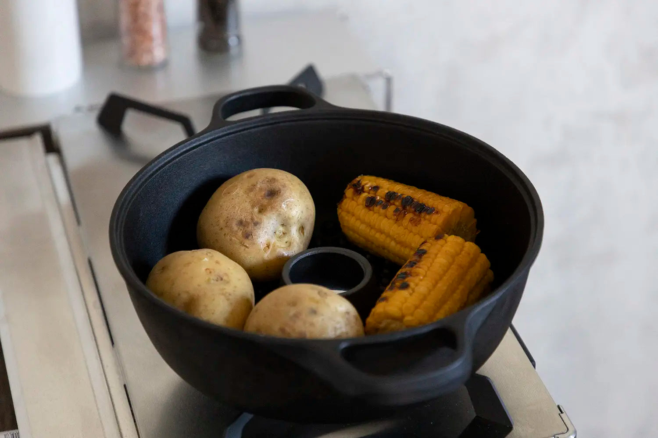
width check, the corn cob located at (398, 217) vs 100 millimetres: is it wider
Write 1 for yes and 0 for no. -> 0
What distance is the pot side handle located at (406, 381) from the camera at (millimetres)? Roughly is fine. -> roughly 543 millimetres
Can you tell me which is farther away, the corn cob located at (398, 217) or the potato with brown spot located at (305, 313)? -> the corn cob
